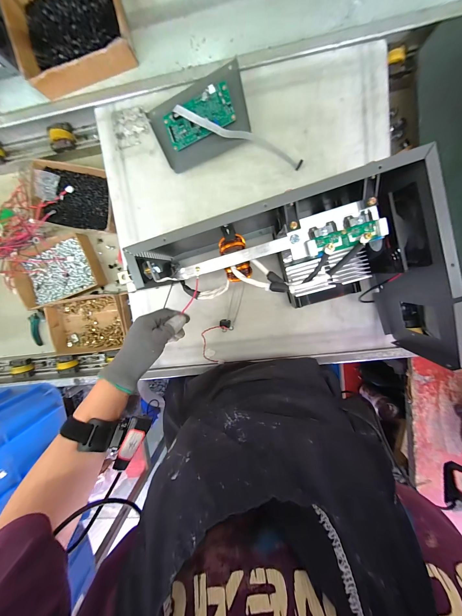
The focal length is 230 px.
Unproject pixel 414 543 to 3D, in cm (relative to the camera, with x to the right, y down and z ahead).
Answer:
(11.2, 14.4, 13.8)

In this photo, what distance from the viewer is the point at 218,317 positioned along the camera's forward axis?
0.551m

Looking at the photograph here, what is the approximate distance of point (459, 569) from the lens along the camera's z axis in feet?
0.479

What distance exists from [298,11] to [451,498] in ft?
2.937

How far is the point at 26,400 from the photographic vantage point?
560mm

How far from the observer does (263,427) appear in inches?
8.84

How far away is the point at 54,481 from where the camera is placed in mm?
259

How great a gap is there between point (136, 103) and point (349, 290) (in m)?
0.603

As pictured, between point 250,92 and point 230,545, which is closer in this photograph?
point 230,545

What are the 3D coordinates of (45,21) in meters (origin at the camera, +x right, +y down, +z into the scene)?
(-0.375, -0.580, 0.461)

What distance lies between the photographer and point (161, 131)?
1.550ft

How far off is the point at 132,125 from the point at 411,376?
84.7 centimetres

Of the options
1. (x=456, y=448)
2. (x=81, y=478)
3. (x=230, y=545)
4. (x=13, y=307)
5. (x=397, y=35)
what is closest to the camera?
(x=230, y=545)

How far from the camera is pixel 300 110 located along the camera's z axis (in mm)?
462

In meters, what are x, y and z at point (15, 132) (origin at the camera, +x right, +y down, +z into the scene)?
(-0.523, -0.425, 0.551)

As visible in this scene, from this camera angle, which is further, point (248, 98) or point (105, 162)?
point (105, 162)

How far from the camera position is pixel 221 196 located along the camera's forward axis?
1.636ft

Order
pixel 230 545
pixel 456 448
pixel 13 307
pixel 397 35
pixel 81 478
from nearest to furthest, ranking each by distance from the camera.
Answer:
pixel 230 545 < pixel 81 478 < pixel 397 35 < pixel 456 448 < pixel 13 307

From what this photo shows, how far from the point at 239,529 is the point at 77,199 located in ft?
2.437

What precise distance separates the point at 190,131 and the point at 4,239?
598mm

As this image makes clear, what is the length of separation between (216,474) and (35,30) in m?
0.849

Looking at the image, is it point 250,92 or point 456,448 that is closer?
point 250,92

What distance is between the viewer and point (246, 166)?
1.573ft
